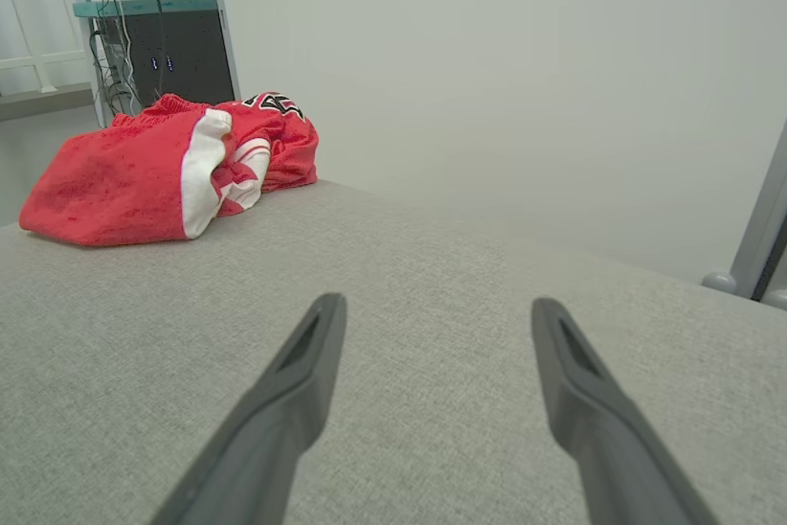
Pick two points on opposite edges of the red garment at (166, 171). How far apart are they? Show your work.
True span ≈ 26.6 cm
Opposite edges: (37, 232), (299, 109)
Apparent span = √((299 - 37)² + (232 - 109)²) = 289 px
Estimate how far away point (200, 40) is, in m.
1.839
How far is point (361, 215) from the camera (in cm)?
43.0
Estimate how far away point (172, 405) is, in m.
0.216
